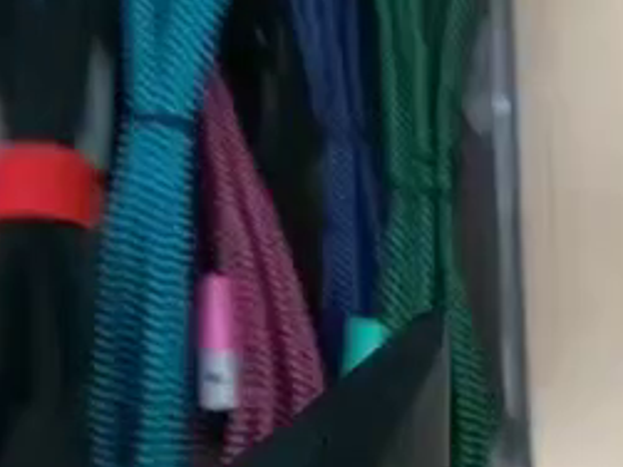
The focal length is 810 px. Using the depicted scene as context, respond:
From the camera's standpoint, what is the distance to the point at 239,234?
17.8 centimetres

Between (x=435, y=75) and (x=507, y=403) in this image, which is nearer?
(x=435, y=75)

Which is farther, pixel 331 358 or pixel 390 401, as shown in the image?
pixel 331 358

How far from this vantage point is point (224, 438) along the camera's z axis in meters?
0.177

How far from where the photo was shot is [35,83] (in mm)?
175

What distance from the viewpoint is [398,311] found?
0.578 feet

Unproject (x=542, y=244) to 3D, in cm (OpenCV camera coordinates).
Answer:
(5.9, 0.3, 20.0)

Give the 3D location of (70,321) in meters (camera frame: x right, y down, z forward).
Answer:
(-0.045, 0.017, 0.169)

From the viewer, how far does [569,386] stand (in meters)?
0.201

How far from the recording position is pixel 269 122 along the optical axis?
0.604 ft

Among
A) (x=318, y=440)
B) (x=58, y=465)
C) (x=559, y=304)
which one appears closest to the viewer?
(x=318, y=440)

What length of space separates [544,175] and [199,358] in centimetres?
9.3

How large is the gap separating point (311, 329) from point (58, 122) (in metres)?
0.066

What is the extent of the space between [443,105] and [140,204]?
66 mm

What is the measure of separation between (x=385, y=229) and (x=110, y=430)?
67 mm

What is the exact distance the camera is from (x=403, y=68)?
0.174 meters

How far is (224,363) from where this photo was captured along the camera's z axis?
0.175 metres
